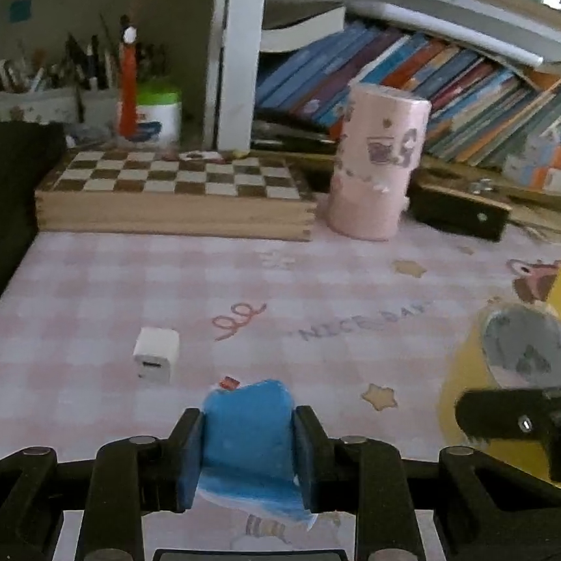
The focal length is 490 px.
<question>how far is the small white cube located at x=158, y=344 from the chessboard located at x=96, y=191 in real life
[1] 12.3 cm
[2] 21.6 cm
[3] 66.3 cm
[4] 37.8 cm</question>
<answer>[2]</answer>
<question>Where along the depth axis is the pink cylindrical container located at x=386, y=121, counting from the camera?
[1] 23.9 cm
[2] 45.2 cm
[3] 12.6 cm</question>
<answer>[2]</answer>
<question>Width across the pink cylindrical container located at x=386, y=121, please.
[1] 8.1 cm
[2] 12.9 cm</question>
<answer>[1]</answer>
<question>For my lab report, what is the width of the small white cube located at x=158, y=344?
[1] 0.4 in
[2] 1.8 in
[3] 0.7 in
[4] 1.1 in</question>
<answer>[4]</answer>
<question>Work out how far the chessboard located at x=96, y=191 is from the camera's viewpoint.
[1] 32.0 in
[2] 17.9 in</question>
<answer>[2]</answer>
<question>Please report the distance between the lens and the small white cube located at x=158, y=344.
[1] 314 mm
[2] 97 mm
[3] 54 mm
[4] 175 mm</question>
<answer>[1]</answer>
